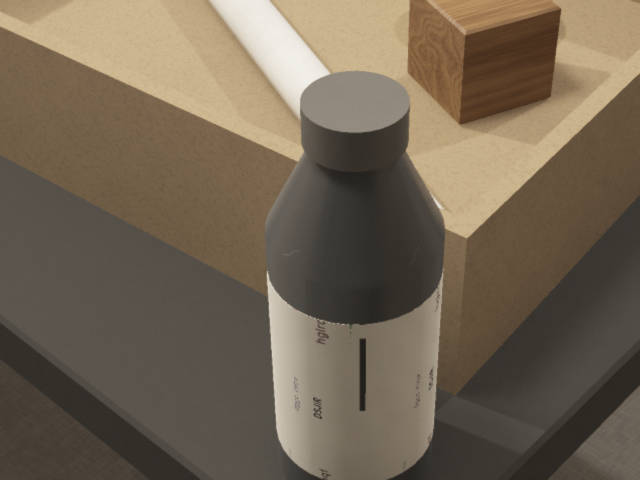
How far off is the bottle near (355, 289) from whoever took this picture? I need it in cm. Leave out the unit. -> 34.3
From the camera, how far is the spot at (506, 287)? I need it in cm. Leave out the unit. -> 44.6
The block near (483, 53) is how far from the camera? I need it in cm. Leave out the unit. -> 55.0
How far from the camera would you say the spot at (109, 4) is? I need it in cm. Leave out the unit. -> 66.4
Is the spot at (138, 174) nearer the camera than the spot at (559, 86), or is it the reverse? -> spot at (138, 174)
What's the range from the camera to the spot at (334, 172)? I need it in cm. Leave out the unit. -> 33.5
